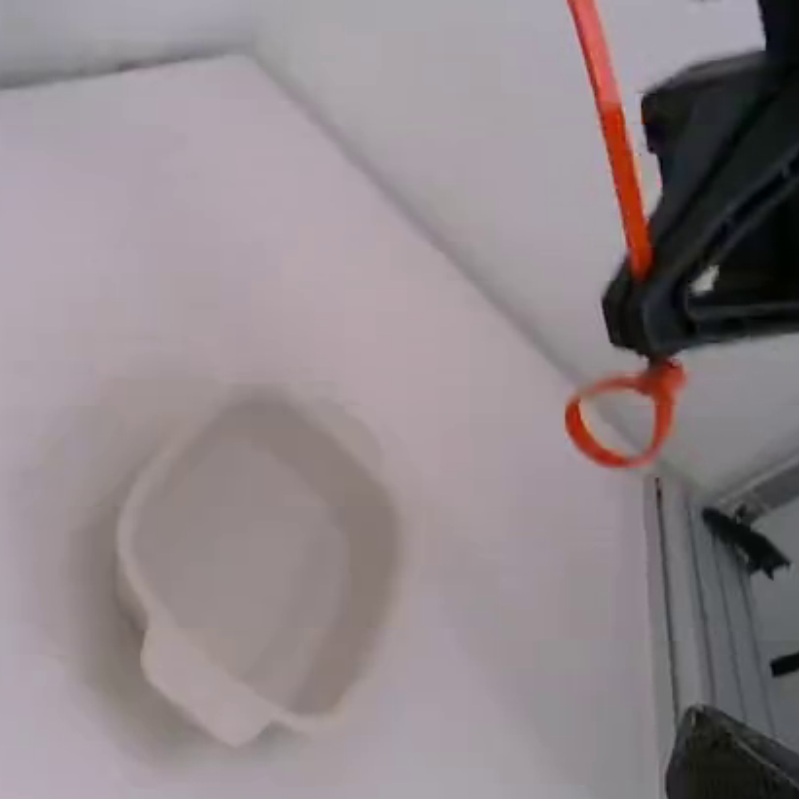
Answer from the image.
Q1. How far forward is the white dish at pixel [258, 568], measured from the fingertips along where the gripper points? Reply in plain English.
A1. 274 mm along the approach axis.

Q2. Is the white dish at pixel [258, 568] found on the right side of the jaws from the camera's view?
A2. no

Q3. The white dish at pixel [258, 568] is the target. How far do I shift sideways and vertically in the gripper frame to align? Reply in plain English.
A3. It's 22 mm to the left and 151 mm down.

